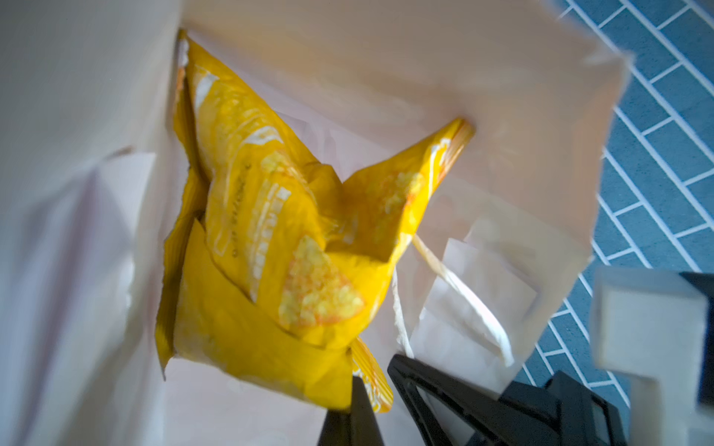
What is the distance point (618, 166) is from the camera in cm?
42.5

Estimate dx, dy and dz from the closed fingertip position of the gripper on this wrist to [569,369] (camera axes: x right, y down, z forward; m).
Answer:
(0.430, 0.175, 0.386)

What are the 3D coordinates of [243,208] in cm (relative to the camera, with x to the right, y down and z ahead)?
(-3.1, -1.0, 7.5)

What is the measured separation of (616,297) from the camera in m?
0.07

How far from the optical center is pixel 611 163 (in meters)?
0.43

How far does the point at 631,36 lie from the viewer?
41.2cm

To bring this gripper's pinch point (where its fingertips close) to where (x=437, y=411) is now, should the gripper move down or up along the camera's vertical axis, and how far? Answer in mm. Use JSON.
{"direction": "down", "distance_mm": 29}

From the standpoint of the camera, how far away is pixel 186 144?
0.276 ft

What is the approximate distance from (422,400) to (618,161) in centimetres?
55.4

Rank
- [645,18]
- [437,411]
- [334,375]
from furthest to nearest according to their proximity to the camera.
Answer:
[645,18]
[437,411]
[334,375]

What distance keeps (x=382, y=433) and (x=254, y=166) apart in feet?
0.62

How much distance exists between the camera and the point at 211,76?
0.08 m

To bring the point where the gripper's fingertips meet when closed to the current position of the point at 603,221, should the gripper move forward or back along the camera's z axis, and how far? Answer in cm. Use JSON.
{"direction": "forward", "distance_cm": 34.5}

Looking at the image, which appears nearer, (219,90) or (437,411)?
(219,90)

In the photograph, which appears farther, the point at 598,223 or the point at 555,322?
the point at 555,322

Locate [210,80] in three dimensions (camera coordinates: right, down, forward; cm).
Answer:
(-4.4, -4.9, 8.0)

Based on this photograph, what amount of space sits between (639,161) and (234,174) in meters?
0.62

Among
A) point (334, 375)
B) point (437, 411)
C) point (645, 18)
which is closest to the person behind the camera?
point (334, 375)

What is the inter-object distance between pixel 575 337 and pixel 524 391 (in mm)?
505

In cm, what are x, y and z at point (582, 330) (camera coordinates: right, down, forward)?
(43.9, 15.0, 46.4)

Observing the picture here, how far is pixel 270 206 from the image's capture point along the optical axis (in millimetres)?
73

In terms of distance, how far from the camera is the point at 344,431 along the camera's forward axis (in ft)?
0.20

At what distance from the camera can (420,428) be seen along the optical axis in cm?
12.2

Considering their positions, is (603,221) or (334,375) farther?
(603,221)

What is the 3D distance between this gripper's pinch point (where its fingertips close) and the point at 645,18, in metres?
0.69

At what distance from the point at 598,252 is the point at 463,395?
1.698 feet

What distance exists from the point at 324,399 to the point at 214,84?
3.79 inches
